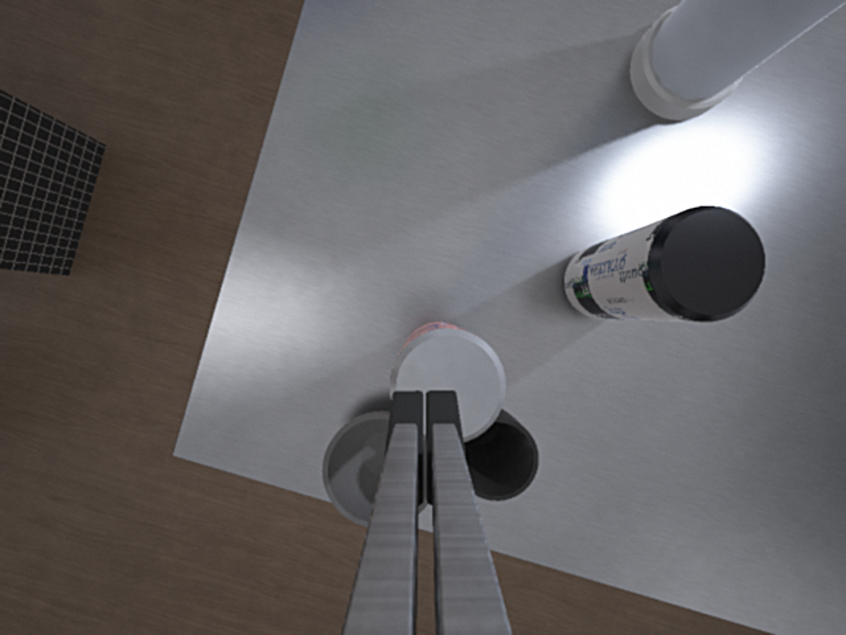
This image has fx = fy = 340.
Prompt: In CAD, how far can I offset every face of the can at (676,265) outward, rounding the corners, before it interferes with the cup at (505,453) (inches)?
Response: 4.2

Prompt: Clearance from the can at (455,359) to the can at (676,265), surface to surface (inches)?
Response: 3.8

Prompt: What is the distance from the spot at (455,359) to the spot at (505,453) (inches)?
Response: 5.5

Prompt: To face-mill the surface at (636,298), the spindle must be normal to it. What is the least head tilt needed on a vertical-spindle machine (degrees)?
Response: 90

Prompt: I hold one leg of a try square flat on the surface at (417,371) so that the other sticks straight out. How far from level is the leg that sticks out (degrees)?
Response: 90

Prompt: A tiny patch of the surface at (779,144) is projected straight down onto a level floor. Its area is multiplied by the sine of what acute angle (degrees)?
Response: 90

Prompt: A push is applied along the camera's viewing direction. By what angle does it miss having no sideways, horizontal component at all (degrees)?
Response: 1

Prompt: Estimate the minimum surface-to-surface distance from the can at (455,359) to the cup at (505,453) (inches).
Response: 0.3

